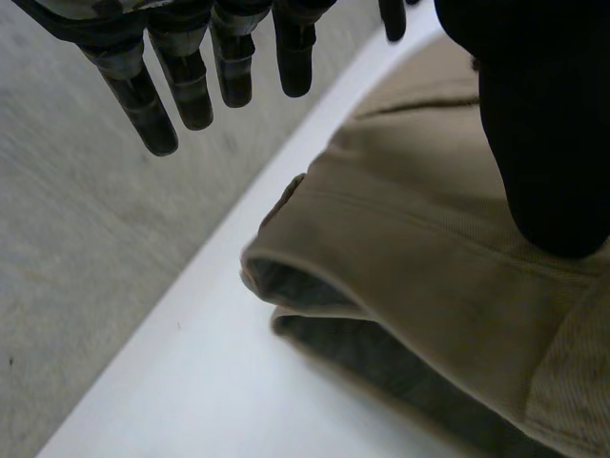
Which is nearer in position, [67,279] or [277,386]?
[277,386]

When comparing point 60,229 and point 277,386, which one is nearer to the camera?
point 277,386

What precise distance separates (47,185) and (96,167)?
0.064 metres

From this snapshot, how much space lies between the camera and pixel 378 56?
61.4cm

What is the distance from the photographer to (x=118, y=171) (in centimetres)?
53.3

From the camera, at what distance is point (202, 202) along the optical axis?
0.598m

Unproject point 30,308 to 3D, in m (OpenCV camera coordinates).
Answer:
(-0.355, 0.098, 0.476)

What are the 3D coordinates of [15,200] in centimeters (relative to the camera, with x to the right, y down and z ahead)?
(-36.8, -4.0, 47.0)

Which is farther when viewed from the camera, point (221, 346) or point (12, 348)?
point (12, 348)

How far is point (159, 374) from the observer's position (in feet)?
1.197

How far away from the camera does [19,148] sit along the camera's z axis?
473 millimetres

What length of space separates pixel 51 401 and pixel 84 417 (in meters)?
0.077

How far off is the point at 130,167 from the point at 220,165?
0.137 meters

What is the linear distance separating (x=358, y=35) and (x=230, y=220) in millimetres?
491

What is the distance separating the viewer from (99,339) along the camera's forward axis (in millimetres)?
518

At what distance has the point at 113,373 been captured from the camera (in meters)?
0.480

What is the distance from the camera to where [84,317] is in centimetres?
50.9
